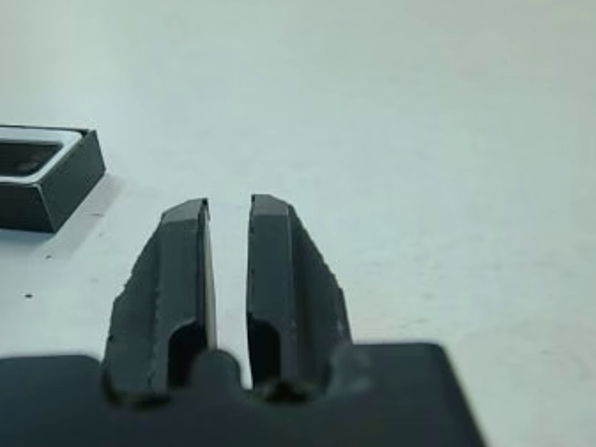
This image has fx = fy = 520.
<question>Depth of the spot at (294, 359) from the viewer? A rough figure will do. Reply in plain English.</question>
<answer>It's roughly 7 centimetres from the lens.</answer>
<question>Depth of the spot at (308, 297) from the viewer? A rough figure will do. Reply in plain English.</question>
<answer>It's roughly 9 centimetres from the lens.</answer>
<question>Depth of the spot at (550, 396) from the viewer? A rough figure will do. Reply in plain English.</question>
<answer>It's roughly 14 centimetres from the lens.</answer>
